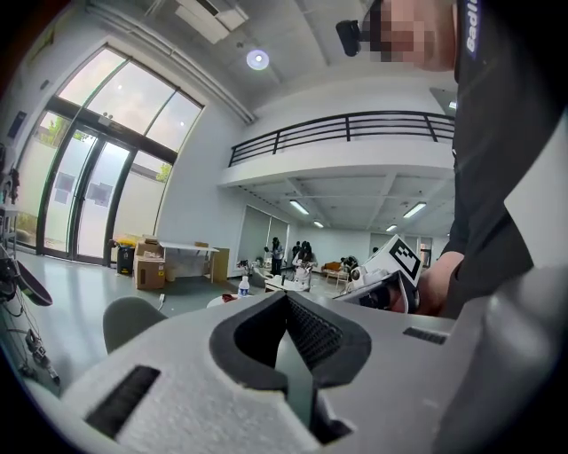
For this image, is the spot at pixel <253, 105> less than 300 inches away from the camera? Yep.
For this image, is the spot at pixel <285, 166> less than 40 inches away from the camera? Nope.
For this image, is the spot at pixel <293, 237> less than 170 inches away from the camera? Nope.
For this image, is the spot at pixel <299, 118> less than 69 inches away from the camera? Nope.
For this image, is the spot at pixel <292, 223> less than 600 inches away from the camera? Yep.
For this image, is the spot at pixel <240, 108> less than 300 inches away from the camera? Yep.
